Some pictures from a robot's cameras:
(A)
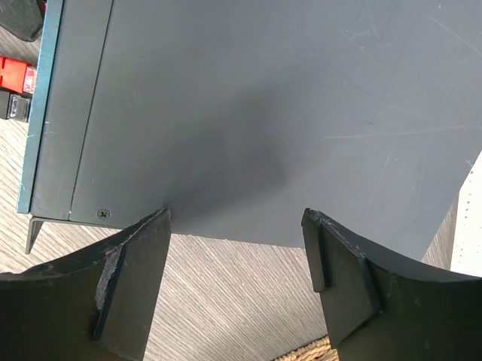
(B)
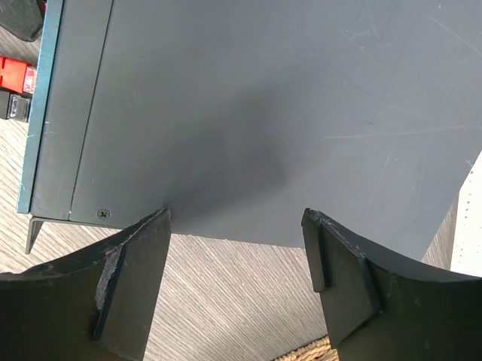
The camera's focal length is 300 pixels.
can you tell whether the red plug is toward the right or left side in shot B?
Left.
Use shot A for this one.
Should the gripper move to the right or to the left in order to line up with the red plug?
Left.
